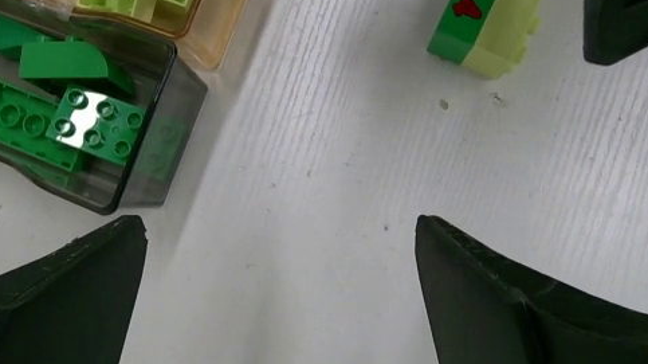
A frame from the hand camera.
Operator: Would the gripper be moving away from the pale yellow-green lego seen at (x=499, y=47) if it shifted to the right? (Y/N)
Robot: N.
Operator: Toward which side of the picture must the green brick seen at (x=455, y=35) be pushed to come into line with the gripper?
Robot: left
